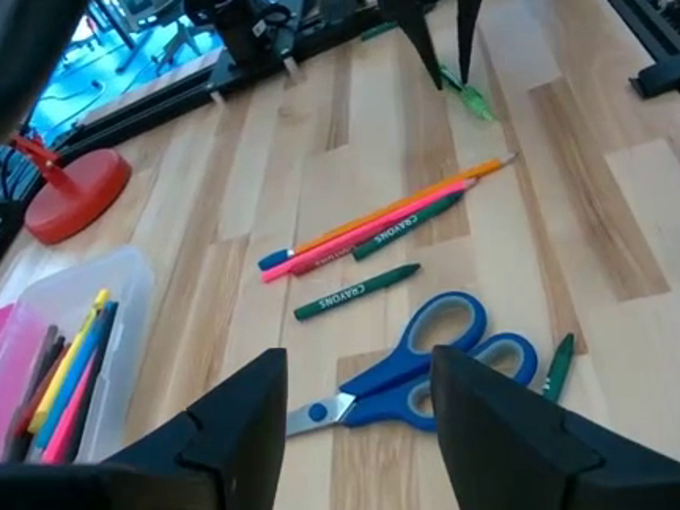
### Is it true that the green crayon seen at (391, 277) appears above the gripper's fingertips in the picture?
yes

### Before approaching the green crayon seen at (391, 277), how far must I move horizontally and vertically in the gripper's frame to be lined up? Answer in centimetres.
right 3.8 centimetres; down 5.2 centimetres

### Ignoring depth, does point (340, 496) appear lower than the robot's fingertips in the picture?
yes

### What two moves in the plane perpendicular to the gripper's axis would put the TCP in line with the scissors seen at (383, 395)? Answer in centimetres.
right 2.6 centimetres; down 9.2 centimetres

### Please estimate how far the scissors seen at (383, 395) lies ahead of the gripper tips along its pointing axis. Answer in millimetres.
~137 millimetres

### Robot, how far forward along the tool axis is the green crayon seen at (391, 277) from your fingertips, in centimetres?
~21.1 centimetres

